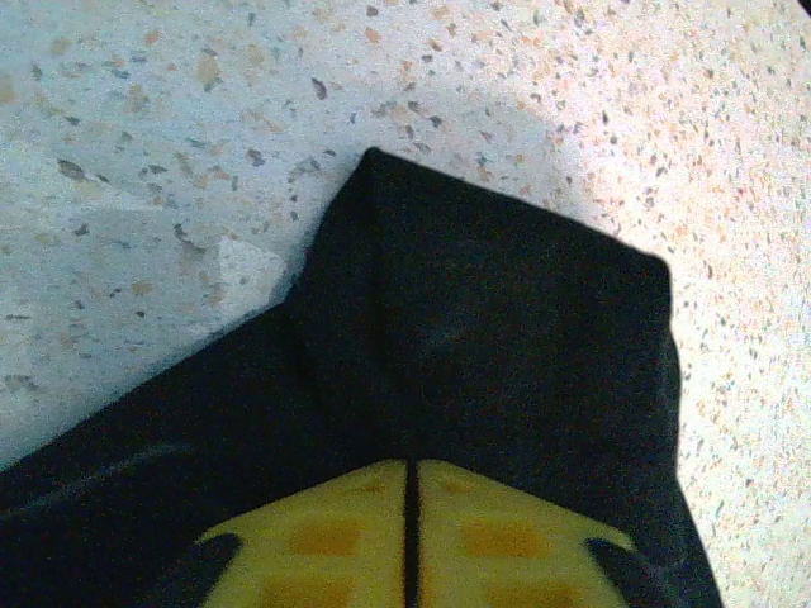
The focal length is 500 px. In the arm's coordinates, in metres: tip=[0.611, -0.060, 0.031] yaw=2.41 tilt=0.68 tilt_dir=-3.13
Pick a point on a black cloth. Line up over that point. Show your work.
Black cloth: at (460, 326)
Going straight down, the gripper lands at: (381, 463)
Offset right in the image: about 0.016 m
Offset up in the image: about 0.028 m
Image right, in the arm's axes = (cos(yaw), sin(yaw)) = (cos(2.41), sin(2.41)) = (-0.744, 0.668)
Image up, in the arm's axes = (-sin(yaw), cos(yaw)) = (-0.668, -0.744)
Move = offset right * image right + offset up * image up = 0.016 * (-0.744, 0.668) + 0.028 * (-0.668, -0.744) = (-0.031, -0.010) m
Target = tip + move = (0.611, -0.060) + (-0.031, -0.010) = (0.580, -0.070) m
Distance to move = sqrt((-0.031)^2 + (-0.010)^2) = 0.033 m
Lined up before the move (within 0.02 m)? 0.033 >= 0.02, so no
